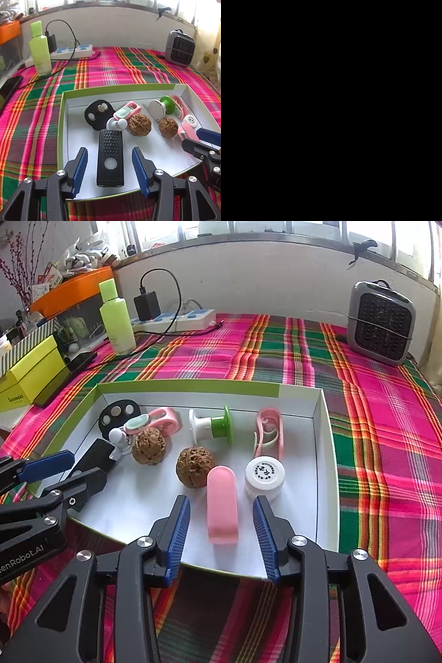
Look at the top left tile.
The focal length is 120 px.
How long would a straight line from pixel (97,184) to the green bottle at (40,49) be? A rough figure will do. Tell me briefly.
31 cm
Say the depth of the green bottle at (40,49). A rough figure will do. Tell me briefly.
About 22 cm from the camera.
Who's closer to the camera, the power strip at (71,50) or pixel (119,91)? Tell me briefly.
Looks like pixel (119,91).
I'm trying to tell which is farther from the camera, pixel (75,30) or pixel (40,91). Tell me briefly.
Pixel (75,30), I'd say.
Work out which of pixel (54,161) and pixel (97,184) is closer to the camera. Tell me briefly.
Closer: pixel (97,184)
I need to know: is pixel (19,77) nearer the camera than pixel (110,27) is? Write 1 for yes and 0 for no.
1
